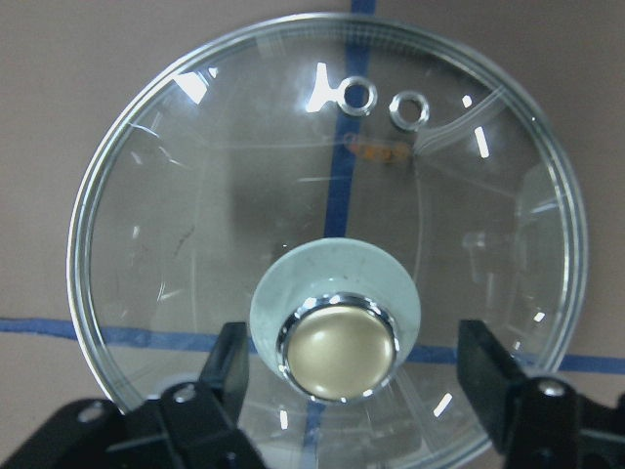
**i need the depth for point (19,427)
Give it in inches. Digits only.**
9.2

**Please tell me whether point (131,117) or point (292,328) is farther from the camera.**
point (131,117)

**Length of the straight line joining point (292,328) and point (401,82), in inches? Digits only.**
4.5

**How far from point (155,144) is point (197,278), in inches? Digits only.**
2.5

